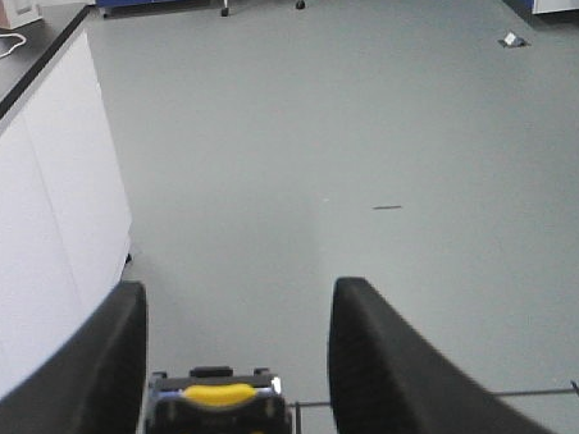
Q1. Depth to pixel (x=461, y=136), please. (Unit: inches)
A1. roughly 93.8 in

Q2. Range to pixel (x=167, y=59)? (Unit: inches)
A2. roughly 133.9 in

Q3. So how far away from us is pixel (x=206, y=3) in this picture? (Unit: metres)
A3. roughly 4.310 m

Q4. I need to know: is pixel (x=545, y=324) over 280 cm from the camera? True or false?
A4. false

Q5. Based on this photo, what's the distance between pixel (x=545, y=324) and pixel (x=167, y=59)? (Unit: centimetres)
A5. roughly 248.1 cm

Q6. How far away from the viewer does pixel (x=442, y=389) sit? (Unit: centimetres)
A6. roughly 8.5 cm

